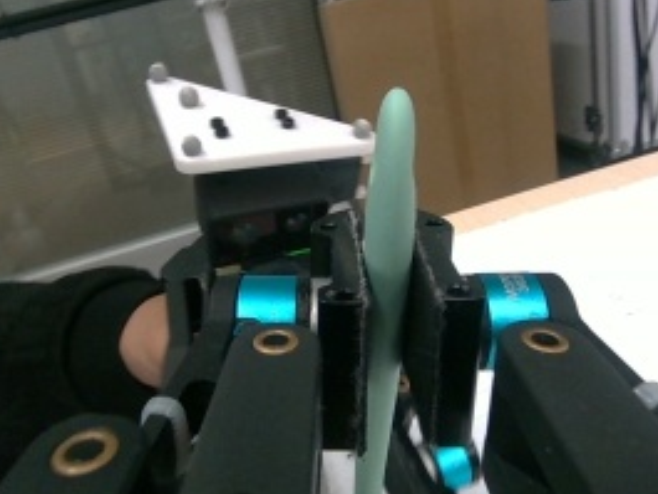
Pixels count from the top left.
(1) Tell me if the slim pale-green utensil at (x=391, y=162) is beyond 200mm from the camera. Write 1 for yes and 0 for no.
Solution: 0
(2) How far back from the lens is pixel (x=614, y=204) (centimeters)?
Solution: 56.1cm
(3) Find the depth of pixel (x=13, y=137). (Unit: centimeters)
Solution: 233.4cm
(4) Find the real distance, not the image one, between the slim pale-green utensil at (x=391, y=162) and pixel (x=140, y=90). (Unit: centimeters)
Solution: 253.3cm
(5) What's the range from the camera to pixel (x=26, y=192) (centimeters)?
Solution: 243.1cm
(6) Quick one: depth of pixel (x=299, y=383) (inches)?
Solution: 2.5in
